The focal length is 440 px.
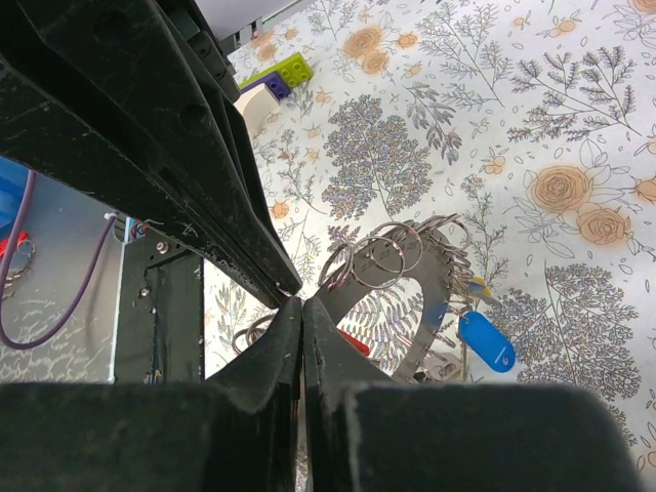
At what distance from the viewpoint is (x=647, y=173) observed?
0.312 m

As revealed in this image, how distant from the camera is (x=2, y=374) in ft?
1.833

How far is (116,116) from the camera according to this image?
110mm

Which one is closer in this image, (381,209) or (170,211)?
(170,211)

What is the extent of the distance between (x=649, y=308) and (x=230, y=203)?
10.80 inches

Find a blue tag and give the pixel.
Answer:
[487, 341]

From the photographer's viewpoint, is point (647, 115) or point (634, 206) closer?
point (634, 206)

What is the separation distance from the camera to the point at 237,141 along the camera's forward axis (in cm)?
17.7

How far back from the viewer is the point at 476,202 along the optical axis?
360mm

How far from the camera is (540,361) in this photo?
295 mm

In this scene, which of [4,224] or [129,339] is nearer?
[129,339]

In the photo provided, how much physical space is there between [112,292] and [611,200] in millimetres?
508

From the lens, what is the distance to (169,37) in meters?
0.101

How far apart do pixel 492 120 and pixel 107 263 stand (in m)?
0.469

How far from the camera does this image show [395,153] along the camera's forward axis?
415mm

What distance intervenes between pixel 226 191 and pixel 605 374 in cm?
26.3

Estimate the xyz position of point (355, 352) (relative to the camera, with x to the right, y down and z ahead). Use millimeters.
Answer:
(6, 23, 96)

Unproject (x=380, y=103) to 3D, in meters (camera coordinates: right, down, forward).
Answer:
(0.052, -0.143, 0.448)
